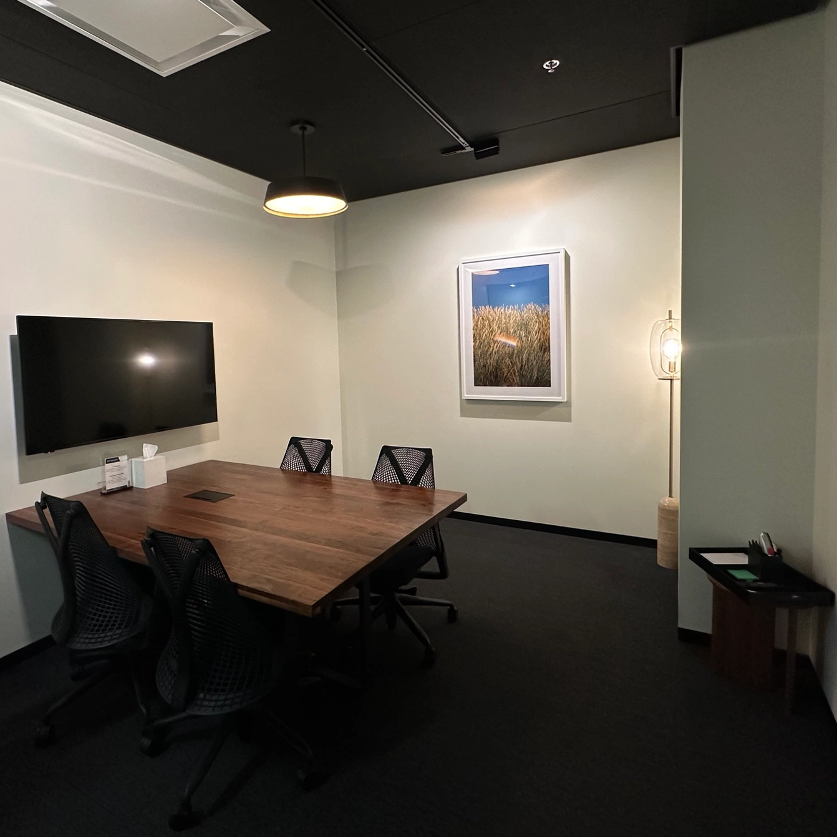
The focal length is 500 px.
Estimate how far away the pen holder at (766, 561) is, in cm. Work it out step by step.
Opposite edges: (751, 541), (780, 581)
Actual size ≈ 22.6 cm
Apparent size = sqrt((780 - 751)^2 + (581 - 541)^2) = 49 px
Depth = focal length * actual size / apparent size = 500 * 22.6 / 49 = 230.6 cm
